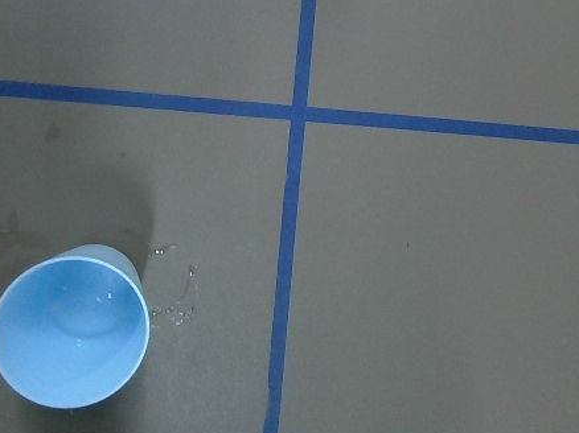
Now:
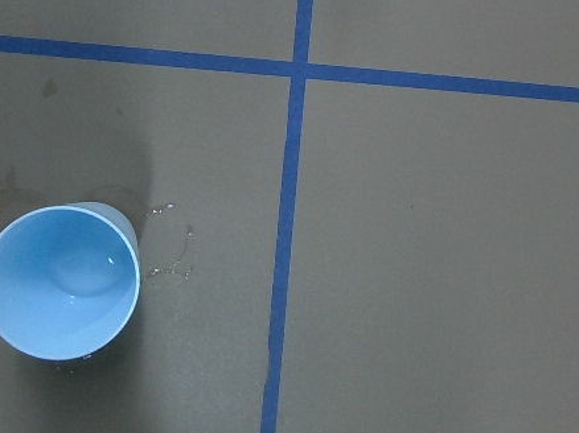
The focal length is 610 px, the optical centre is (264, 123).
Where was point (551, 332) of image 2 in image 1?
[538, 363]
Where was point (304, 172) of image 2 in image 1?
[303, 212]
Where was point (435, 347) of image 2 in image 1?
[428, 380]
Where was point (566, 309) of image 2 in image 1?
[552, 341]
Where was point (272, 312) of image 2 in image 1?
[272, 349]
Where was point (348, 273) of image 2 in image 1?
[345, 310]
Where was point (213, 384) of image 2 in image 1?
[213, 422]
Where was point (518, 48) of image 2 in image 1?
[507, 91]
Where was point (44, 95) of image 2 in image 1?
[47, 139]
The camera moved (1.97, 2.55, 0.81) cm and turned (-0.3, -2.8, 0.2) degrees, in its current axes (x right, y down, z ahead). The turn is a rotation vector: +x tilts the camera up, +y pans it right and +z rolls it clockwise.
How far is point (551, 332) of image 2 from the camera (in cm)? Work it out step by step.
Same point in image 1: (538, 363)
Lens distortion: small
Without the rotation = (538, 363) rotated by (0.3, 2.8, -0.2) degrees = (575, 364)
Disparity in y = 364 - 332 = 32 px
Pixels from centre = 364 - 123 = 241 px
Depth = (focal length × move down - pixels from centre × move ahead) / disparity = (610 × 2.55 - 241 × 0.81) / 32 = (1555.5 - 195.21) / 32 = 1360.29 / 32 = 42.5 cm
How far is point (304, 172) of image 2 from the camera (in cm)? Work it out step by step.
Same point in image 1: (303, 212)
Lens distortion: small
Without the rotation = (303, 212) rotated by (0.3, 2.8, -0.2) degrees = (333, 209)
Disparity in y = 209 - 172 = 37 px
Pixels from centre = 209 - 123 = 86 px
Depth = (focal length × move down - pixels from centre × move ahead) / disparity = (610 × 2.55 - 86 × 0.81) / 37 = (1555.5 - 69.66) / 37 = 1485.84 / 37 = 40.2 cm
